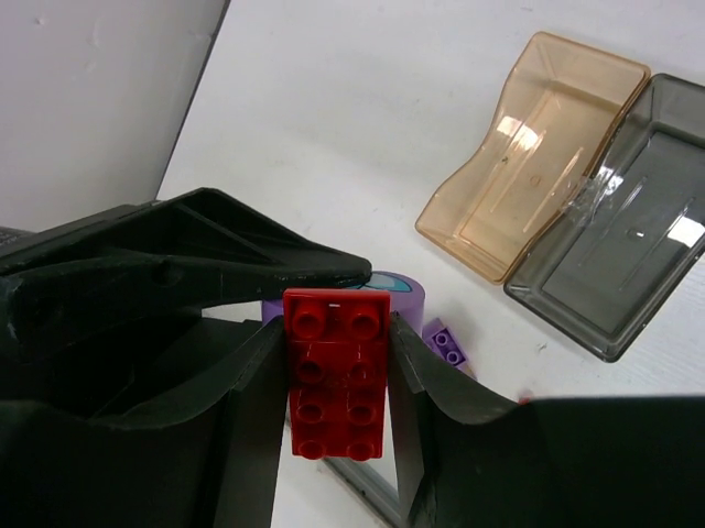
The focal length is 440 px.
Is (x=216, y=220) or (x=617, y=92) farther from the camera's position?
(x=617, y=92)

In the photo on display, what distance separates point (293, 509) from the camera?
17.69 inches

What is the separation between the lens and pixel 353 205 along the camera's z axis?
44.0cm

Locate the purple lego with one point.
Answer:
(404, 292)

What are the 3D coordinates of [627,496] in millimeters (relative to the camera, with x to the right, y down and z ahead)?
(19, 16, 30)

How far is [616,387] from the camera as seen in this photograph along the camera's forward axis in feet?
1.005

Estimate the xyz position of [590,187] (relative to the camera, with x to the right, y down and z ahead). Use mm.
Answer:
(160, -54, 293)

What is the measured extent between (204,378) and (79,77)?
0.635m

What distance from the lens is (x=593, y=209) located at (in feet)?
1.055

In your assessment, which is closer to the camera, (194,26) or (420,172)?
(420,172)

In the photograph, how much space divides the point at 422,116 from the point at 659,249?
22.3 cm

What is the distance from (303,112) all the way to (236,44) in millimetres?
166

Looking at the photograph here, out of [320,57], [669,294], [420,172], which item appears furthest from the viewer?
[320,57]

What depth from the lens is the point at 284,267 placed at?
16.3 cm

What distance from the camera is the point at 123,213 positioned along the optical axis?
5.79 inches

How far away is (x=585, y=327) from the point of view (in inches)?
12.52

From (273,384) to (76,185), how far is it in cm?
65.5

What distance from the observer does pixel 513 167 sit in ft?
1.169
